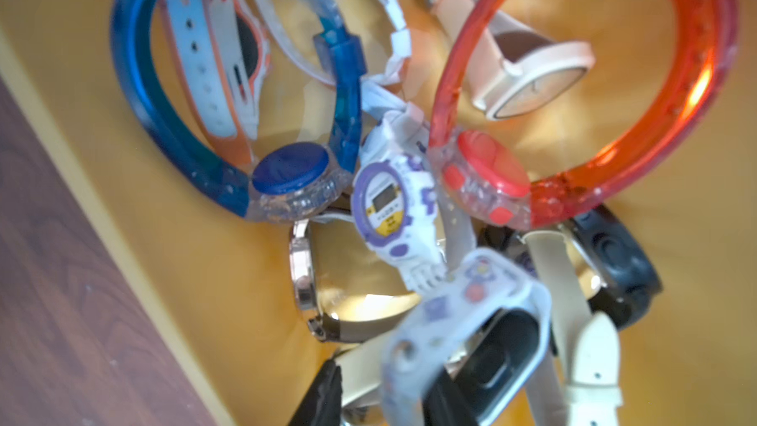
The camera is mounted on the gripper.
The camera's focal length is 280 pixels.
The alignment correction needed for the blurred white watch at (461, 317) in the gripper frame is 1.9 centimetres right and 3.2 centimetres up.
